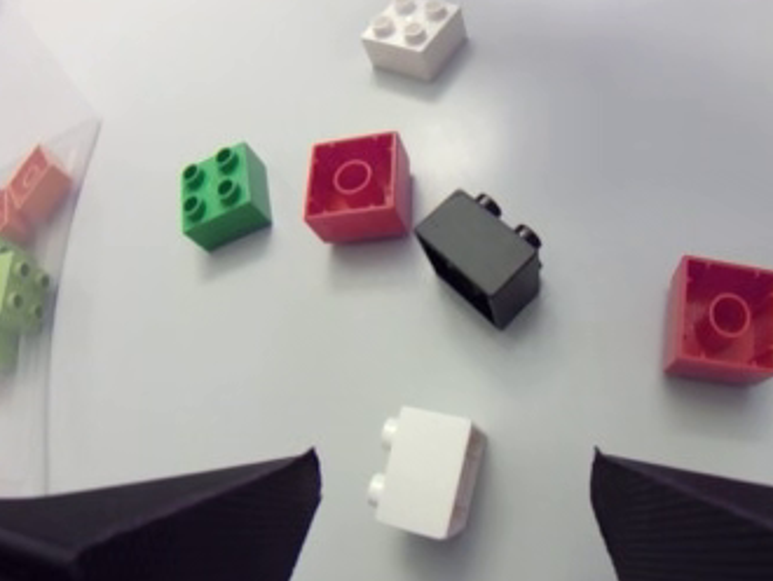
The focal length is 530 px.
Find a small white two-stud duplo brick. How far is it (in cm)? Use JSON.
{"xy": [432, 472], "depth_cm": 13.1}
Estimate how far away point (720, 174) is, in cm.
17.3
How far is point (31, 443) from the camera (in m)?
0.18
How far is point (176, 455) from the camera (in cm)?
17.7
